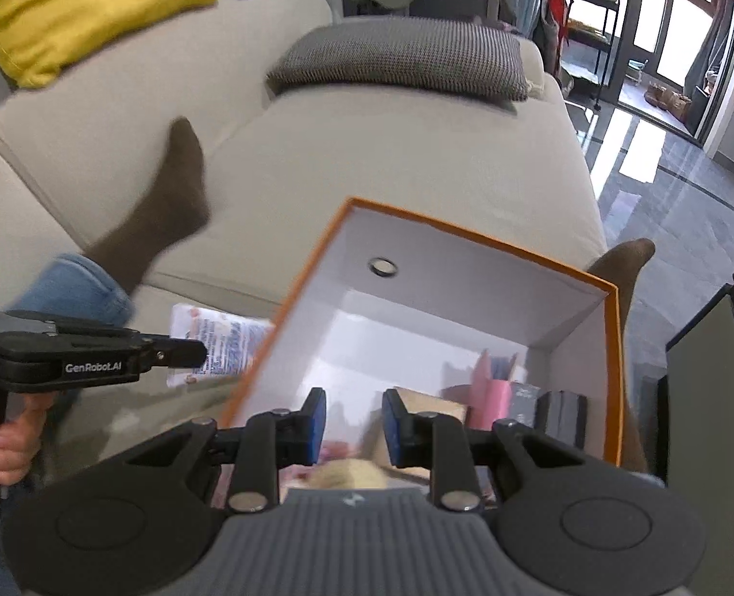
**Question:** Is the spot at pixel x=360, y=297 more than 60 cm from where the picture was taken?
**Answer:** nope

